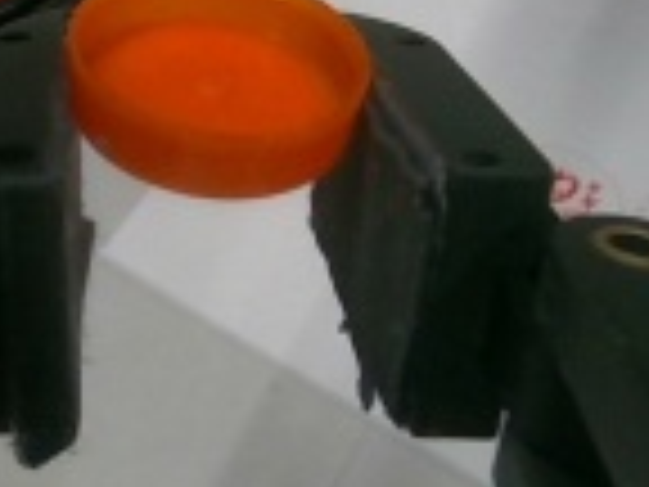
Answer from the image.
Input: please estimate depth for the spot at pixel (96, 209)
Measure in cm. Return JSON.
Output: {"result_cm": 17.9}
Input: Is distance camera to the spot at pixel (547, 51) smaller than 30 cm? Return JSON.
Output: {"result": true}
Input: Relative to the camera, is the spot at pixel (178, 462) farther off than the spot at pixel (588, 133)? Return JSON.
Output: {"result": false}
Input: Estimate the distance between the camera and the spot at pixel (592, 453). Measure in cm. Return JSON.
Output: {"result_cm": 6.9}
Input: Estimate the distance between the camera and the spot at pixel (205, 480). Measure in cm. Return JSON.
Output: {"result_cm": 15.6}
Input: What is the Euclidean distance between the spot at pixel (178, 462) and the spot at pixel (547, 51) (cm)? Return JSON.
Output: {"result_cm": 10.7}
